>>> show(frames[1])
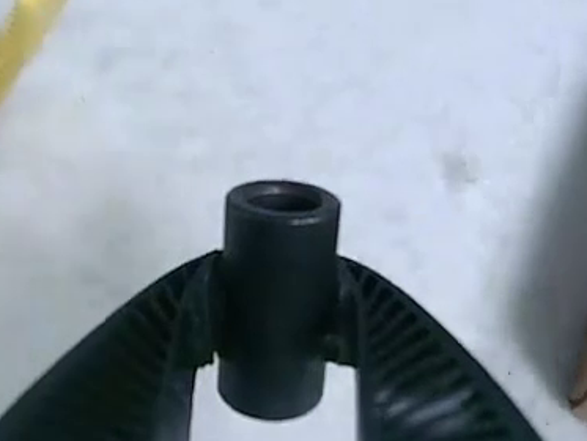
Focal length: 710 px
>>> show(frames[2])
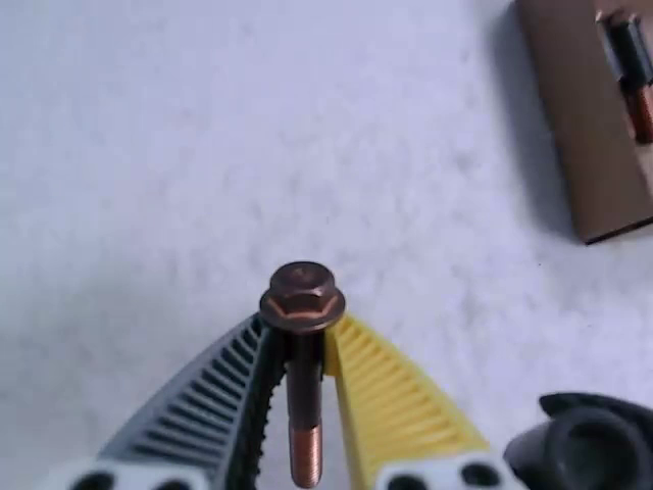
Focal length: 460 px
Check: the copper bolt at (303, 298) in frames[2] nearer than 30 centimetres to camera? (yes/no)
yes

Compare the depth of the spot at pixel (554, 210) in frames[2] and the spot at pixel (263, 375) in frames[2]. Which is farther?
the spot at pixel (554, 210) in frames[2]

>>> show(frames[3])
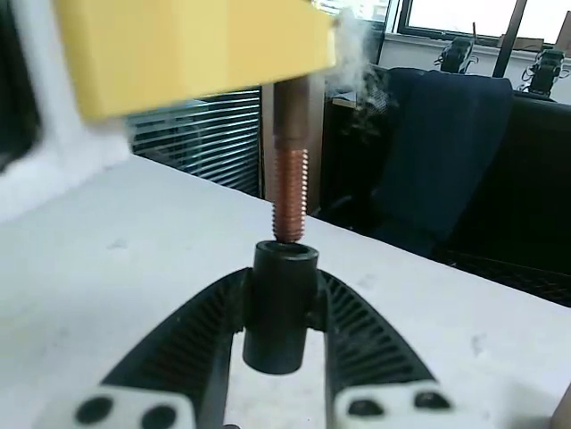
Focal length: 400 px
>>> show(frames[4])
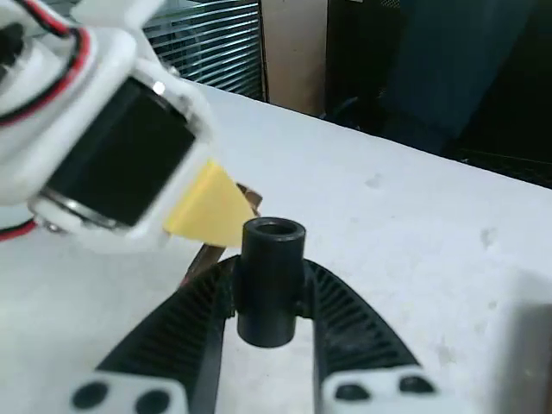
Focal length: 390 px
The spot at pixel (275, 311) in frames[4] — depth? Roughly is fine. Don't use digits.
twelve centimetres

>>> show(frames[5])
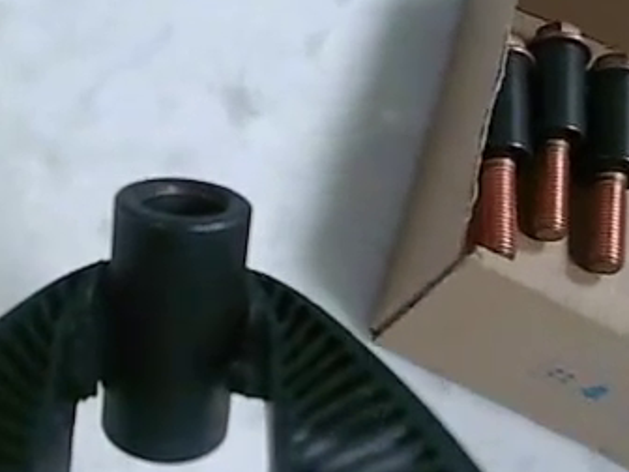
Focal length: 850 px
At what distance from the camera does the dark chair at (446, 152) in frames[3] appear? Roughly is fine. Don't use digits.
thirty-eight centimetres

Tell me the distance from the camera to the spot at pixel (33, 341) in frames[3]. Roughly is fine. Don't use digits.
twenty-eight centimetres

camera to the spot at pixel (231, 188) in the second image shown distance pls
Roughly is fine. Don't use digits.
twenty-one centimetres

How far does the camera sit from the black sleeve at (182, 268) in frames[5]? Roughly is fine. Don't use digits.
twelve centimetres

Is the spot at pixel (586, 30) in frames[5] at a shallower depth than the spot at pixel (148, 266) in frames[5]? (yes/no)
no

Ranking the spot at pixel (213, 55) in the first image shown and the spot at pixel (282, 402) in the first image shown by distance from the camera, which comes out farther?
the spot at pixel (213, 55) in the first image shown

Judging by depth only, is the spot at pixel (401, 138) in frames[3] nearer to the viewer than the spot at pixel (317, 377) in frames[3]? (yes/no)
no

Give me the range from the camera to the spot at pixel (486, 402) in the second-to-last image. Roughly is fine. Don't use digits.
twenty-one centimetres

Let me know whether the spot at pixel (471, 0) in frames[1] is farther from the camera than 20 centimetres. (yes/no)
yes

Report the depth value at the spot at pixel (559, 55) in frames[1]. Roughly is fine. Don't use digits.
twenty-eight centimetres

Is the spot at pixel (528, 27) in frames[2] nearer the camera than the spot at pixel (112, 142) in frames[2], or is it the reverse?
the spot at pixel (112, 142) in frames[2]

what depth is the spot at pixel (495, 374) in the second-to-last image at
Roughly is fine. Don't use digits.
twenty-two centimetres

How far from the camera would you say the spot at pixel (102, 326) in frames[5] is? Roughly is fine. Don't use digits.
twelve centimetres

